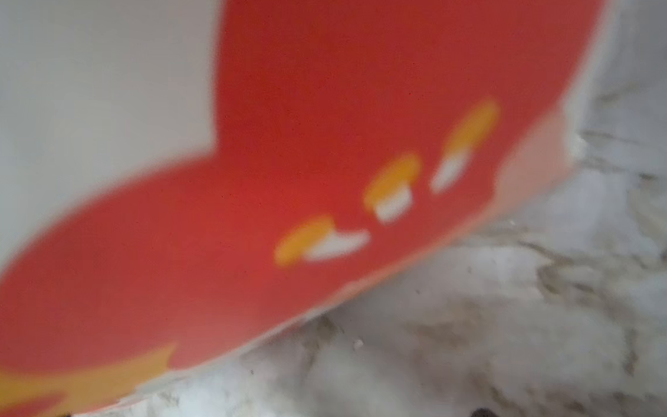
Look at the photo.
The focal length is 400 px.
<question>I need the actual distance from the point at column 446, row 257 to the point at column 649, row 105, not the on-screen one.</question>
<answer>7.0 centimetres</answer>
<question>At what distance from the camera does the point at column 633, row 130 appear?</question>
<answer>13.1 centimetres</answer>
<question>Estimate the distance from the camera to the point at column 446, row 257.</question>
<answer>13.6 centimetres</answer>
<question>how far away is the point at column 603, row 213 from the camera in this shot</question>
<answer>12.6 centimetres</answer>
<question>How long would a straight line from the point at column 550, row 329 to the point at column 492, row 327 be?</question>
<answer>1.4 centimetres</answer>
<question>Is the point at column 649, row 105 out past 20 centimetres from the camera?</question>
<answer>nope</answer>
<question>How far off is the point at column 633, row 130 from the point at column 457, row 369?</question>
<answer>8.4 centimetres</answer>
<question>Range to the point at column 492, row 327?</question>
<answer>12.5 centimetres</answer>
